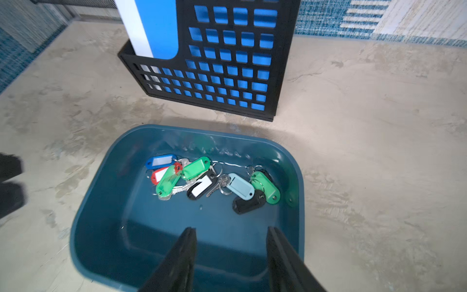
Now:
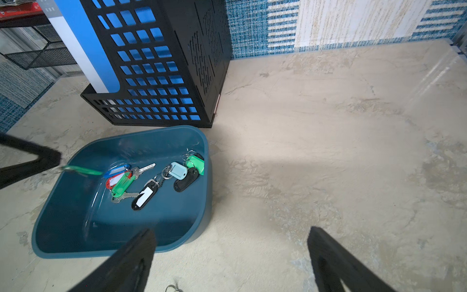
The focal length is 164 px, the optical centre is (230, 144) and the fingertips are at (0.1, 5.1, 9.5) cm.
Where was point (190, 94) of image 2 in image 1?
[270, 81]
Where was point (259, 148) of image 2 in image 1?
[335, 159]
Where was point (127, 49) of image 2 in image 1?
[212, 4]
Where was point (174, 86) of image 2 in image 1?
[252, 67]
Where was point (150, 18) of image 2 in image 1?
out of view
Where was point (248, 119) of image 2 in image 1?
[319, 119]
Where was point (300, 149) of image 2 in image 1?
[388, 170]
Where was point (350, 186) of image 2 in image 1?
[452, 228]
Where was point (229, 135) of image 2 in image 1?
[295, 136]
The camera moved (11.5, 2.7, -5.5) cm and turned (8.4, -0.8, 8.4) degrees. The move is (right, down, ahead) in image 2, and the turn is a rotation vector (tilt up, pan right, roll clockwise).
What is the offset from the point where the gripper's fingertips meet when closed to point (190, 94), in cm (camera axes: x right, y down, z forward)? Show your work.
In image 1: (270, 81)
Lens distortion: small
Without the rotation = (270, 81) rotated by (-8.4, 0.8, -8.4) degrees = (263, 102)
Parallax in x = 263 - 190 = 73 px
Pixels from centre = 263 - 230 = 33 px
Depth = (focal length × move right - pixels from centre × move ahead) / parallax = (164 × 11.5 - 33 × (-5.5)) / 73 = (1886 - (-181.5)) / 73 = 2067.5 / 73 = 28.3 cm
Right of the camera ≈ -6.9 cm
Down from the camera ≈ -8.0 cm
Offset = (right, down, depth) - fingertips = (-6.9, -8.0, 28.3) - (0.1, 5.1, 9.5) = (-7.0, -13.1, 18.8) cm
Between the fingers? no
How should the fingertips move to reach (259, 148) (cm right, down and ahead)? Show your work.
In image 1: (335, 159)
Lens distortion: small
Without the rotation = (335, 159) rotated by (-8.4, 0.8, -8.4) degrees = (343, 168)
Parallax in x = 343 - 259 = 84 px
Pixels from centre = 343 - 230 = 113 px
Depth = (focal length × move right - pixels from centre × move ahead) / parallax = (164 × 11.5 - 113 × (-5.5)) / 84 = (1886 - (-621.5)) / 84 = 2507.5 / 84 = 29.9 cm
Right of the camera = (x - centre x) × depth / focal length = (259 - 230) × 29.9 / 164 = 5.3 cm
Down from the camera = (y - centre y) × depth / focal length = (148 - 144) × 29.9 / 164 = 0.7 cm
Offset = (right, down, depth) - fingertips = (5.3, 0.7, 29.9) - (0.1, 5.1, 9.5) = (5.2, -4.4, 20.4) cm
Between the fingers? no
